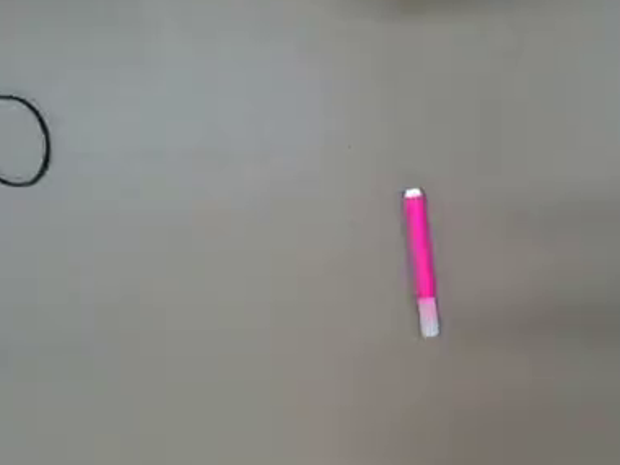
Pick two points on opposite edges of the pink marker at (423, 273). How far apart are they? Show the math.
Physical span ≈ 13.5 cm
Endpoints: (413, 188), (431, 337)
Apparent span = √((431 − 413)² + (337 − 188)²) = 150 px
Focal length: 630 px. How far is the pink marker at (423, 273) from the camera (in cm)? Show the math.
Distance = focal length × physical span / apparent span = 630 × 13.5 / 150 = 56.7 cm
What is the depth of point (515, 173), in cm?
55.1
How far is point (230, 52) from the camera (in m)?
0.53
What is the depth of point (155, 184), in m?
0.55
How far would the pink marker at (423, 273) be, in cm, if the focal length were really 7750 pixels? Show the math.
Distance = focal length × physical span / apparent span = 7750 × 13.5 / 150 = 697.5 cm
